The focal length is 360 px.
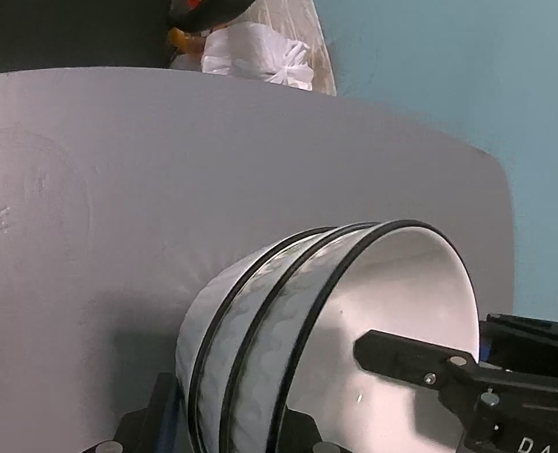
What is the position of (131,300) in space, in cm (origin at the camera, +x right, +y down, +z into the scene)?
(-6.3, 3.1, 14.0)

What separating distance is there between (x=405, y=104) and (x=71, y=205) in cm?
50.6

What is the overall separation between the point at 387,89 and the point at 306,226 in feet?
1.437

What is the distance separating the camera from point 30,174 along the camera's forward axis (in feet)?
0.397

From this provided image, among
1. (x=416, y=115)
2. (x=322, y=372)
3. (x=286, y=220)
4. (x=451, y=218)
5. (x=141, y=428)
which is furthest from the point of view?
(x=416, y=115)

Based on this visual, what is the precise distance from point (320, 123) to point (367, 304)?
0.364ft

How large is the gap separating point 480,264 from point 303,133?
0.774 feet

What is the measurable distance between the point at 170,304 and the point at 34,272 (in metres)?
0.062

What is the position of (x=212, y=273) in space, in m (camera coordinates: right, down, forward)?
(-0.031, 0.022, 0.162)

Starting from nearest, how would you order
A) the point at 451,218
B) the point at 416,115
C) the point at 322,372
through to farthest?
1. the point at 322,372
2. the point at 451,218
3. the point at 416,115

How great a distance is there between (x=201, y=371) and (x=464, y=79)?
49.4 cm

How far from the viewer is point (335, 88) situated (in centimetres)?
63.0

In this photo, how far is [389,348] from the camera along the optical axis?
141mm

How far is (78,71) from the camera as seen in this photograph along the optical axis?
13.5cm

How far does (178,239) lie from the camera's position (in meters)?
0.155

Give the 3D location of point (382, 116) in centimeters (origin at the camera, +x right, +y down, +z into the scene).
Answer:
(7.6, -8.1, 24.3)

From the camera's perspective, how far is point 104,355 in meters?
0.131

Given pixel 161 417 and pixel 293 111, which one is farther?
pixel 293 111

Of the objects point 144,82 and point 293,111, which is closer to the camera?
point 144,82

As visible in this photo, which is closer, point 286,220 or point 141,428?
point 141,428

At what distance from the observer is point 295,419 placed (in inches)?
3.36

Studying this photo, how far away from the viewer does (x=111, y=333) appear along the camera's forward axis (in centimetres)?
13.3

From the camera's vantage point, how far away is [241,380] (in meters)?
0.077
